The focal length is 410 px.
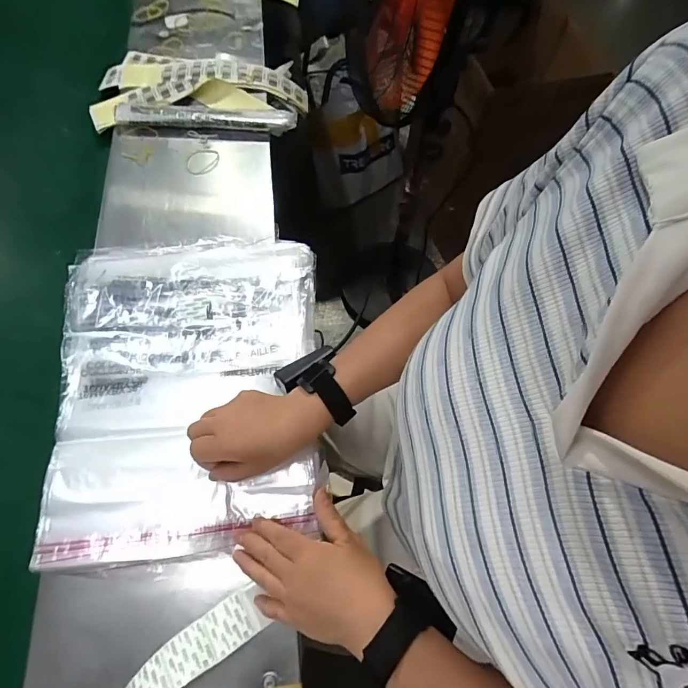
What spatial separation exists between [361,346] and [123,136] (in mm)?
529

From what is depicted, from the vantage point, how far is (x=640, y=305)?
15.7cm

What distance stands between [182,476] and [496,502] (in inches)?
13.22

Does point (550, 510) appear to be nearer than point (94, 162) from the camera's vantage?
Yes

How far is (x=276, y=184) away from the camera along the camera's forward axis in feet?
4.596

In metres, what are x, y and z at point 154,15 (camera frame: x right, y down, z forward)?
(-0.346, -0.598, 0.751)

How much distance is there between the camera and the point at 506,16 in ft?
2.271

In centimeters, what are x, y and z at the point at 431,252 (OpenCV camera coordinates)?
(31.1, -32.6, 146.6)

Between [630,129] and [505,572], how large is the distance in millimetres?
219

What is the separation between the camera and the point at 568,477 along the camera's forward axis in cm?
17.2

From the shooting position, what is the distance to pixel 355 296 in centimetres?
130.2

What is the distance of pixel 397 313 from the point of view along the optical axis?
0.413 m

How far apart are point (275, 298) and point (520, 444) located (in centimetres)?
35.8

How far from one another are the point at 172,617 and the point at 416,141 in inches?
63.67

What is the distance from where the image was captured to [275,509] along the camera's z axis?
413 mm

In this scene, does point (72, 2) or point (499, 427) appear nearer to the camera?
point (499, 427)

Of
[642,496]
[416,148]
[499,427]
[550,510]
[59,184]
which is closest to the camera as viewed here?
[642,496]

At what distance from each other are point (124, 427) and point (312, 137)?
1.160m

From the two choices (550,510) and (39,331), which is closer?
(550,510)

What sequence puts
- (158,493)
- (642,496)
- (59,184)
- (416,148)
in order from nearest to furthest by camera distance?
(642,496), (158,493), (59,184), (416,148)

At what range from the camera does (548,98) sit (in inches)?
45.11

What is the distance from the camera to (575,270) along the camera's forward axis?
201 millimetres

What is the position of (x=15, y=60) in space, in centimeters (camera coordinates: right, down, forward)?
(-54.7, -47.2, 68.5)
